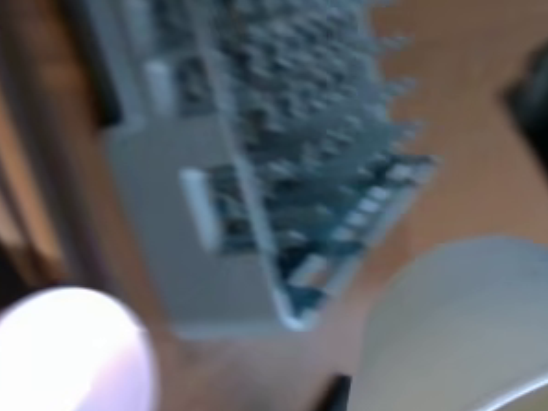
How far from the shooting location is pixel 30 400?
0.343m

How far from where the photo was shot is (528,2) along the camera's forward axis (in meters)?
0.770

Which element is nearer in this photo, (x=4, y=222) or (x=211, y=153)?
(x=4, y=222)

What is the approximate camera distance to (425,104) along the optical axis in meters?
0.880

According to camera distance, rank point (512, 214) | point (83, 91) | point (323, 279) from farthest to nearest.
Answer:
point (512, 214) > point (323, 279) > point (83, 91)

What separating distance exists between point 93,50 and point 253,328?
21.2 cm

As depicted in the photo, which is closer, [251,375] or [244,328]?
[244,328]

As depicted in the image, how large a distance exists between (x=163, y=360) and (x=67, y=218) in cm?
13.1

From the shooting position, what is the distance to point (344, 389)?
70.3cm

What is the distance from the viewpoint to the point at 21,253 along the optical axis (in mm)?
354

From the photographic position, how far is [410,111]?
0.894m

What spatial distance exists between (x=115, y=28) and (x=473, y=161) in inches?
24.83

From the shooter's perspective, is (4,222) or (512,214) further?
(512,214)

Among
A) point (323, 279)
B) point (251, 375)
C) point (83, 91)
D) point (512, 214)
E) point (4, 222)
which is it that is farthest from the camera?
point (512, 214)

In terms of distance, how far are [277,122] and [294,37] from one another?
0.107 m

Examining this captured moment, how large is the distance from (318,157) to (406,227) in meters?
0.378

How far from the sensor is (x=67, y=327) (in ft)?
1.135

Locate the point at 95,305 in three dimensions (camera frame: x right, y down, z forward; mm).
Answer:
(-99, 56, 342)

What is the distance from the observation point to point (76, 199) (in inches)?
15.45

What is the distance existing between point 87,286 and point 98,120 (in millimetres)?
112

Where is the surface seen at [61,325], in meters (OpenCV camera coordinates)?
(-0.118, 0.068, 0.343)

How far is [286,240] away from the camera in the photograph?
558mm

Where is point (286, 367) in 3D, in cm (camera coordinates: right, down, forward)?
(1.4, 16.5, 59.8)
